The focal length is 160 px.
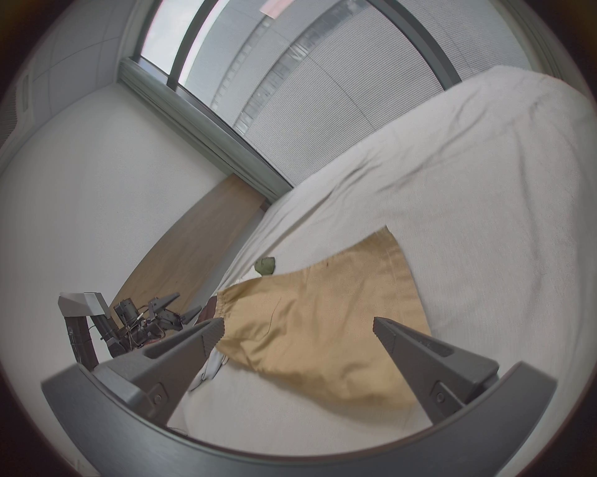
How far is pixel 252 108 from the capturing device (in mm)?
990

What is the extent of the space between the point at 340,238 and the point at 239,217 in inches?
41.29

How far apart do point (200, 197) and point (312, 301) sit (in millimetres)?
1241

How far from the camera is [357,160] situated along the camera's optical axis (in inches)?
24.56

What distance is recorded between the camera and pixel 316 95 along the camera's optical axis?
2.666 ft

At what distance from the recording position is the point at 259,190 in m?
1.39

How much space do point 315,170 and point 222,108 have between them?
0.96 meters

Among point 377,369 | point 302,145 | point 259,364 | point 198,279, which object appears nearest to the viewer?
point 377,369

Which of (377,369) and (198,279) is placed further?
(198,279)

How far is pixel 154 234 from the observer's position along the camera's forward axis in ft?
2.76

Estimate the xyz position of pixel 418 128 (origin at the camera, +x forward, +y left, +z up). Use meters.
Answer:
(0.401, -0.416, 0.380)

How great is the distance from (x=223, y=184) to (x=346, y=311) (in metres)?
1.35

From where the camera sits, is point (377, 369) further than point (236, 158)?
No

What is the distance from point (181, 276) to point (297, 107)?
132.6 cm

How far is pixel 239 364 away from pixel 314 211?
0.51 meters

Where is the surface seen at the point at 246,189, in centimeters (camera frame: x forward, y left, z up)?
(135.2, 45.3, 43.3)

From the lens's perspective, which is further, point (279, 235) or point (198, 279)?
point (198, 279)

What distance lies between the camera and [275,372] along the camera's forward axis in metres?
0.19

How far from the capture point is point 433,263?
162 mm

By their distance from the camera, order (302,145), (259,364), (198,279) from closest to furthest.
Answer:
(259,364)
(198,279)
(302,145)

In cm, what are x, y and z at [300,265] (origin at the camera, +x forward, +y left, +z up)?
(40.5, -0.7, -6.8)

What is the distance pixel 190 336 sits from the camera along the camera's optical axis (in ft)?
0.20

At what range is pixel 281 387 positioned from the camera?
0.653 feet
